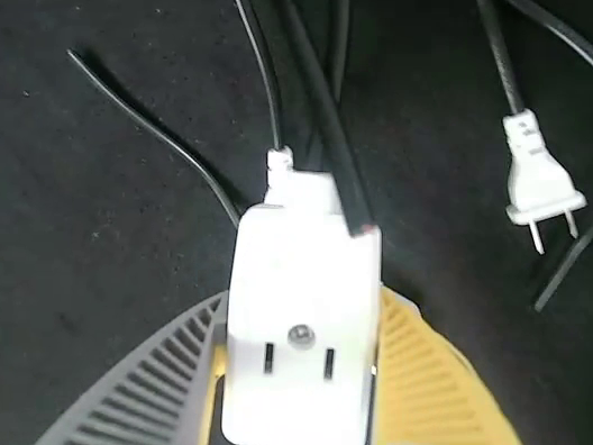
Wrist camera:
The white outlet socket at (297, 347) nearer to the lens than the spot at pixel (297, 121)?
yes
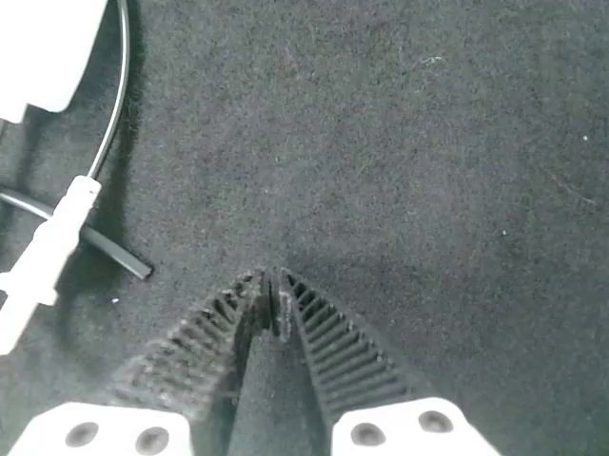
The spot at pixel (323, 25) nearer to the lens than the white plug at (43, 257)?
no
